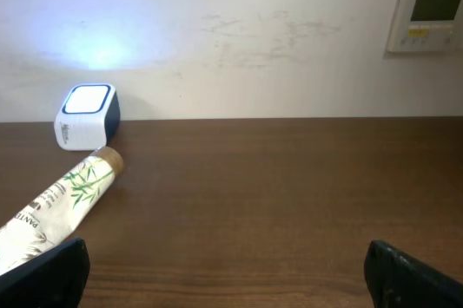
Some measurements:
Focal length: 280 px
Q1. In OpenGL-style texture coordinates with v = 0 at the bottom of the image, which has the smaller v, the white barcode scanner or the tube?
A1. The tube

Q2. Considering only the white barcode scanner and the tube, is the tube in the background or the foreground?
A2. The foreground

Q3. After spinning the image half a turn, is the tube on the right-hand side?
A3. Yes

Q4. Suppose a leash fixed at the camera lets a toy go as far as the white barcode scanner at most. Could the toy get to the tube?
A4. Yes

